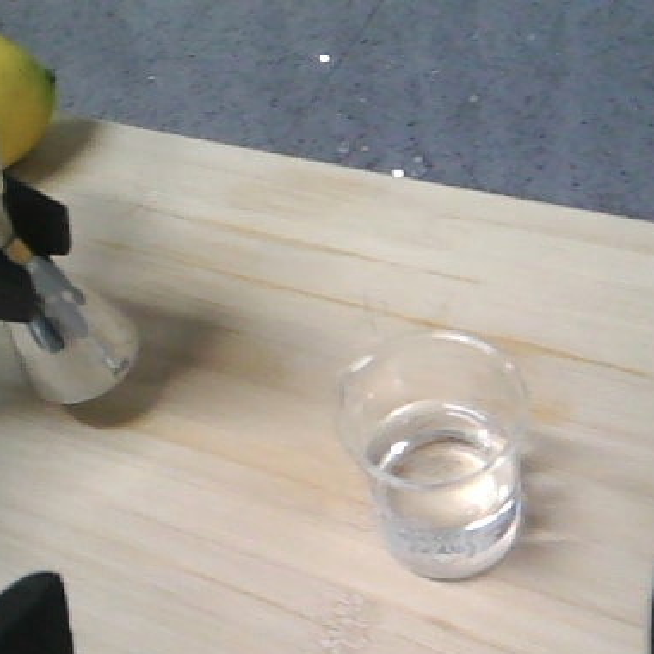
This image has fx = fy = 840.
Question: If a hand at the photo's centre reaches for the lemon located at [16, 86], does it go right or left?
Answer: left

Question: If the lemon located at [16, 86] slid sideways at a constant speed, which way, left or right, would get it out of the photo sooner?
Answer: left

